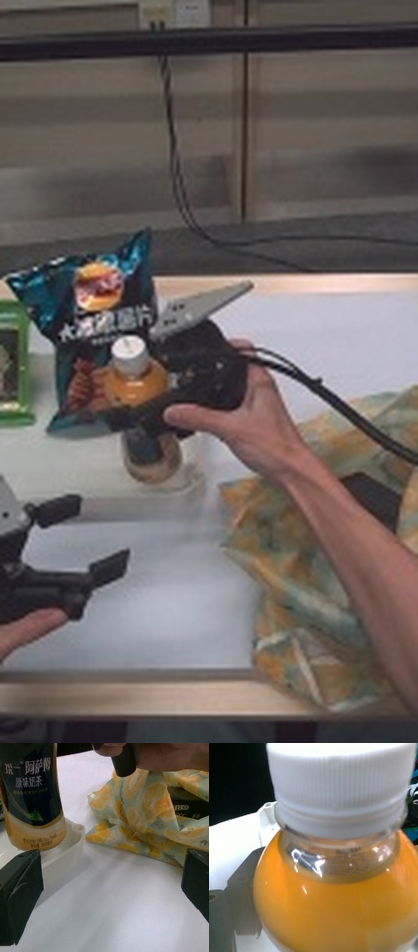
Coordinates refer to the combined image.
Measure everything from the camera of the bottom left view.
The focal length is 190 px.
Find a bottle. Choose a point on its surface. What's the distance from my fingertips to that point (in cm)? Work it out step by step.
Where the fingertips would meet: pixel (110, 860), depth ≈ 11.4 cm
Bottle: pixel (33, 795), depth ≈ 15.3 cm
Ahead = object depth - fingertip depth = 15.3 - 11.4 = 3.9 cm
Right of the fingertips ≈ -5.9 cm
Down from the fingertips ≈ -4.9 cm
Total distance = sqrt(ahead^2 + right^2 + down^2) = sqrt(3.9^2 + (-5.9)^2 + (-4.9)^2) = 8.6 cm
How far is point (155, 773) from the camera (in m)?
0.214
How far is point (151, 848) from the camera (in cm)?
26.0
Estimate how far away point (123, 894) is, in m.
0.214
